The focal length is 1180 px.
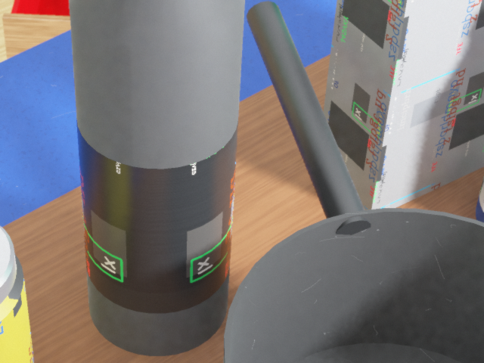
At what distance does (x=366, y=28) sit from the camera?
0.733 meters

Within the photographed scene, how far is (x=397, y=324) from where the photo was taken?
0.716m

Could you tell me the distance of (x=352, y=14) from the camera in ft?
2.431

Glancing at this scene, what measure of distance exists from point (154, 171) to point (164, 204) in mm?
25

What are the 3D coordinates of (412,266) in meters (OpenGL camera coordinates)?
(0.099, -0.049, -0.682)

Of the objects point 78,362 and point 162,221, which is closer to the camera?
point 162,221

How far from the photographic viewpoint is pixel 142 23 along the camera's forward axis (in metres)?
0.556

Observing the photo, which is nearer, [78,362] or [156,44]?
[156,44]

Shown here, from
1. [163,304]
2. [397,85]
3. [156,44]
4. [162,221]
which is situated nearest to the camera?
[156,44]

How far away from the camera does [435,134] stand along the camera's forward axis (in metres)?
0.793

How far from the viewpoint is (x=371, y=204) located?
2.632 ft

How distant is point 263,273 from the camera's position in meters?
0.628

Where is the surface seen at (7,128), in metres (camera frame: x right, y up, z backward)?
(-0.172, 0.039, -0.868)

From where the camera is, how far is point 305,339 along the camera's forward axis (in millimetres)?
705

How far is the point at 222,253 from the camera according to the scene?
2.260ft

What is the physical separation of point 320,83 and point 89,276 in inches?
11.58

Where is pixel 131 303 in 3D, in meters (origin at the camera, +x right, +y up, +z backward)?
(-0.064, -0.071, -0.687)

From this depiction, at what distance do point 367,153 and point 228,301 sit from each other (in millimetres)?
136

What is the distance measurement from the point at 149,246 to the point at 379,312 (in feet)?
0.499

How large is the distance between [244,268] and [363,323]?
97 millimetres

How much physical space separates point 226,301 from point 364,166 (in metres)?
0.138

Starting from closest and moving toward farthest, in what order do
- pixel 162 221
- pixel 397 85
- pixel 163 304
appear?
pixel 162 221 → pixel 163 304 → pixel 397 85

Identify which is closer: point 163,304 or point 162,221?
point 162,221
